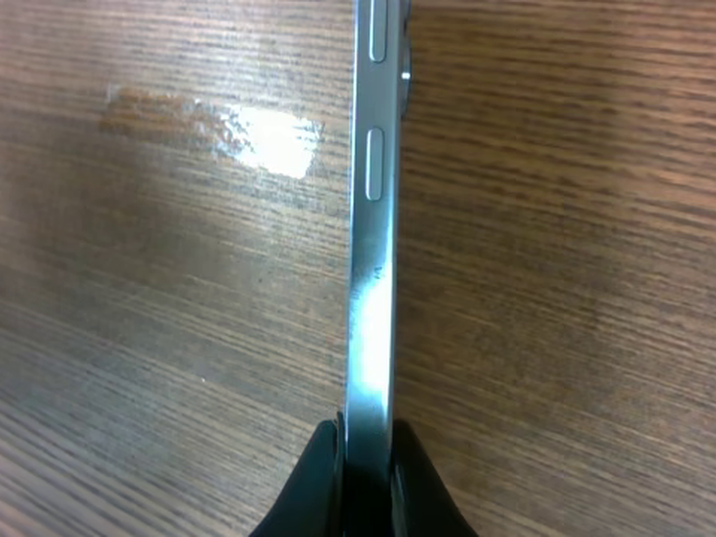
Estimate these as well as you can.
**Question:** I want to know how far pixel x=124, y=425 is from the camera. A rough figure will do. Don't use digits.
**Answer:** eighteen centimetres

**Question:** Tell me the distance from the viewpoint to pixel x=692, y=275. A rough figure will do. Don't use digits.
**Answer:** eleven centimetres

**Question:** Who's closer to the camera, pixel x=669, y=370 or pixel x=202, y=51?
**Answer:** pixel x=669, y=370

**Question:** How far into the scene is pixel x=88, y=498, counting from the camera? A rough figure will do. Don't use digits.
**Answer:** nineteen centimetres

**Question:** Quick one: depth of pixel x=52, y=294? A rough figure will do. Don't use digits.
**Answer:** nineteen centimetres

